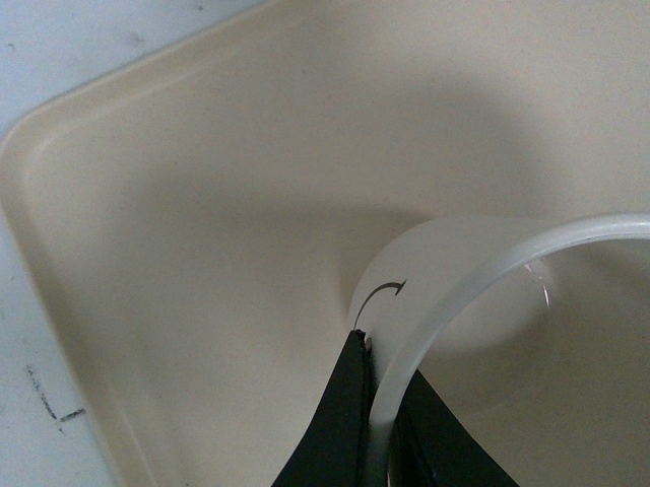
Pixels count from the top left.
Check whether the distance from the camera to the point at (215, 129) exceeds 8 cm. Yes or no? Yes
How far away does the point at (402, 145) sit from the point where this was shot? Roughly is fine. 17 cm
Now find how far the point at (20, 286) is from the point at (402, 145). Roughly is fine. 17 cm
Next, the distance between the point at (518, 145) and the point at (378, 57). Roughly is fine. 7 cm
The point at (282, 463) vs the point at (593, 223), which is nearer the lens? The point at (593, 223)
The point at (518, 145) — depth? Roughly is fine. 17 cm
